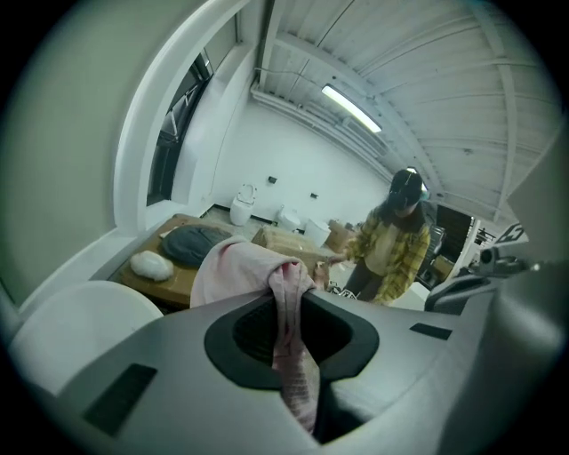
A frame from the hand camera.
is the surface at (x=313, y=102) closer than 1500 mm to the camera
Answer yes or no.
no
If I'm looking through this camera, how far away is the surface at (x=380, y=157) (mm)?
3022
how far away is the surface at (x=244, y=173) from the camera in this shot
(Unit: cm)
289.7
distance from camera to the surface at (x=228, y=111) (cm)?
153.0
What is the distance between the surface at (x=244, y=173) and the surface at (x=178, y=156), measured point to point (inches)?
68.9
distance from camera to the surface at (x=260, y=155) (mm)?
2838
